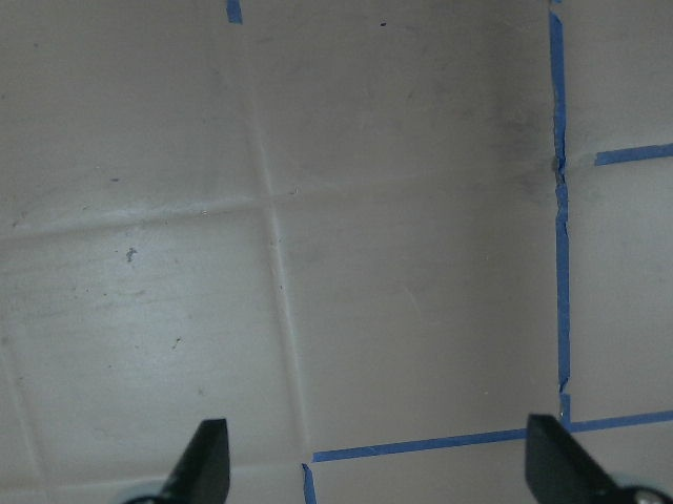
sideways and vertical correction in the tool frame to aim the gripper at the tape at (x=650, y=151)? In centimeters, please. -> right: 23.7 cm / up: 11.2 cm
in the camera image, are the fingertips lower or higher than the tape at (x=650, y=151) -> lower
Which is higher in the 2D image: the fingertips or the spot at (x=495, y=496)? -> the fingertips
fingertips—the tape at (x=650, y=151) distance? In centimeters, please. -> about 35.9 cm
